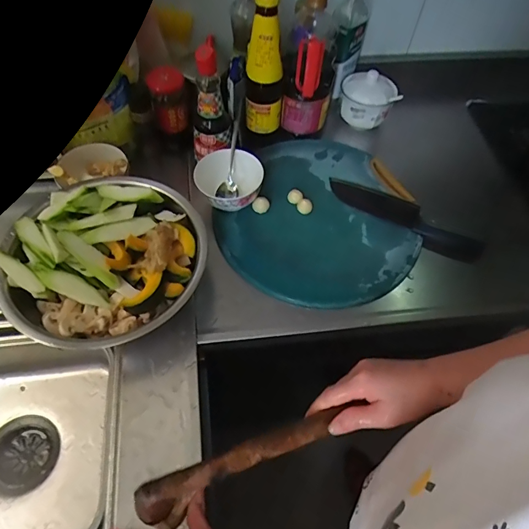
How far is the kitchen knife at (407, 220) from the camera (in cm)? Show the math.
Opposite edges: (330, 178), (477, 259)
True size parallel to the image plane: about 29.0 cm
Size in pixels = sqrt((477 - 330)^2 + (259 - 178)^2) = 168 px
Focal length: about 410 px
Depth = focal length * true size / size in pixels = 410 * 29.0 / 168 = 70.8 cm
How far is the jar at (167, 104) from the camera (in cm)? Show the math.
Opposite edges: (160, 66), (179, 133)
True size parallel to the image plane: about 12.4 cm
Size in pixels = sqrt((179 - 160)^2 + (133 - 66)^2) = 70 px
Depth = focal length * true size / size in pixels = 410 * 12.4 / 70 = 72.6 cm
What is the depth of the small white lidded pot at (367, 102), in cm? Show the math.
Opposite edges: (340, 96), (403, 96)
True size parallel to the image plane: about 12.5 cm
Size in pixels = 403 - 340 = 63 px
Depth = focal length * true size / size in pixels = 410 * 12.5 / 63 = 81.3 cm
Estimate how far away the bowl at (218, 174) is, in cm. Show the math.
Opposite edges: (193, 178), (263, 178)
True size parallel to the image plane: about 12.0 cm
Size in pixels = 263 - 193 = 70 px
Depth = focal length * true size / size in pixels = 410 * 12.0 / 70 = 70.3 cm
